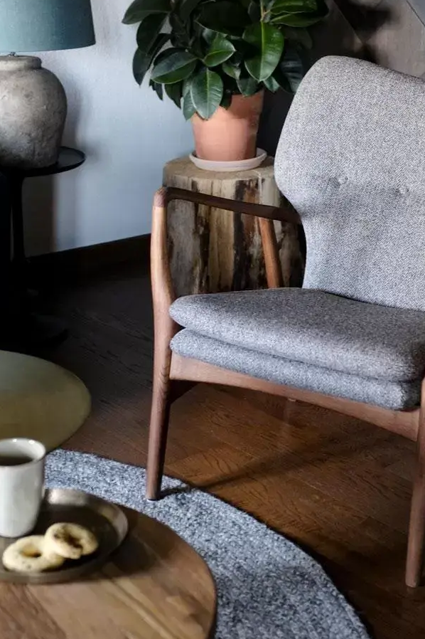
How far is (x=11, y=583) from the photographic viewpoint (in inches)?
48.1

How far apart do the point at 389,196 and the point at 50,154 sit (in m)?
1.09

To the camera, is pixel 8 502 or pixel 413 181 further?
pixel 413 181

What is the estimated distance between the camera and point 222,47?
2952 mm

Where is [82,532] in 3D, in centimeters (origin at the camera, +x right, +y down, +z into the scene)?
(-16, 26, 127)

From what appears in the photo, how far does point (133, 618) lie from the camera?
1.17 meters

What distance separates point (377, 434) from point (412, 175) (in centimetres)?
63

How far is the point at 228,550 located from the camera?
1989 millimetres

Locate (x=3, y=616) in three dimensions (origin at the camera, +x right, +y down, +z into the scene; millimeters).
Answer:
(-231, 328, 1168)

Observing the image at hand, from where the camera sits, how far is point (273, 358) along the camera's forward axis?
6.54ft

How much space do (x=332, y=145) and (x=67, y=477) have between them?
37.2 inches

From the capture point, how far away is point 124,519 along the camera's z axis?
1.34 m

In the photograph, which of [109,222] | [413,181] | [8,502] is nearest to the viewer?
[8,502]

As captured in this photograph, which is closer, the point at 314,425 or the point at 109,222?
the point at 314,425

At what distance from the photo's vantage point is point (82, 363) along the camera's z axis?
2911 millimetres

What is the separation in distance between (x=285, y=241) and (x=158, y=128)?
106 cm

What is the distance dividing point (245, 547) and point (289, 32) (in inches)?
69.8

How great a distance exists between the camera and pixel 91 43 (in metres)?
2.82

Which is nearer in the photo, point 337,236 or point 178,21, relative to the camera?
point 337,236

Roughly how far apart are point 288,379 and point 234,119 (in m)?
1.30

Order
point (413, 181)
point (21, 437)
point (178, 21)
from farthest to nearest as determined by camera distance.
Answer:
1. point (178, 21)
2. point (413, 181)
3. point (21, 437)

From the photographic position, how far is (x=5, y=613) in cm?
117

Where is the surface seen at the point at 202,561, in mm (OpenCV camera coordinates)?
(-13, 298, 1296)
